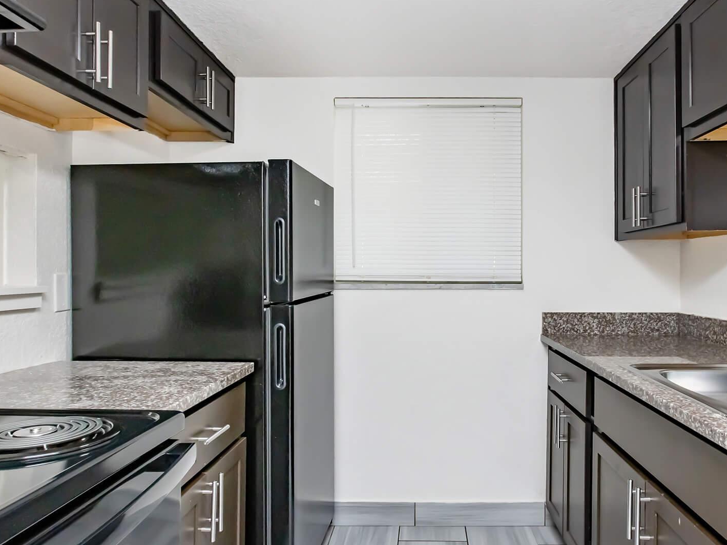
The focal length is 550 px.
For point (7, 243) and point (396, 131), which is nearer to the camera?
point (7, 243)

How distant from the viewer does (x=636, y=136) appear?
2.42 metres

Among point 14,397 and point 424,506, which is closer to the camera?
point 14,397

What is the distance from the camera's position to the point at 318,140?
292cm

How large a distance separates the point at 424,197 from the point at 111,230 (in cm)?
142

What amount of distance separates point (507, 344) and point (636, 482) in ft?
4.34

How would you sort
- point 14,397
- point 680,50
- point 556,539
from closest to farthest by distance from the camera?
point 14,397 → point 680,50 → point 556,539

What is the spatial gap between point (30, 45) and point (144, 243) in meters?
0.77

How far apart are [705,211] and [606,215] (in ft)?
2.69

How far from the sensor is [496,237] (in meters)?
2.80

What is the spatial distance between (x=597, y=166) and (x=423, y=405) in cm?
154

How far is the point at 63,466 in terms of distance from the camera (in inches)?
38.9

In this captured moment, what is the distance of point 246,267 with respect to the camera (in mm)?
2016

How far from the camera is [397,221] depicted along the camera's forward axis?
286 cm

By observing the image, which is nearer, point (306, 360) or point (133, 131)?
point (306, 360)

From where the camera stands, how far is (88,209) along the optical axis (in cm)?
219

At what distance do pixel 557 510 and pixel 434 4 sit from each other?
7.33 feet

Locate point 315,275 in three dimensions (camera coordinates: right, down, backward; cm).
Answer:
(-18, 2, -239)

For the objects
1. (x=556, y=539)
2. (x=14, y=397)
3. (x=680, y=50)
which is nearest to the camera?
(x=14, y=397)

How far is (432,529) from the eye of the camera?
269 centimetres

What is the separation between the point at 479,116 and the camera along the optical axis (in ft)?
9.23

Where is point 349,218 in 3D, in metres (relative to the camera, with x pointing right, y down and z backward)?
(-0.05, -0.28, -2.89)

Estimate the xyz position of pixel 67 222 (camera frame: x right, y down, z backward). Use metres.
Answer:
(-1.09, -0.18, -2.27)
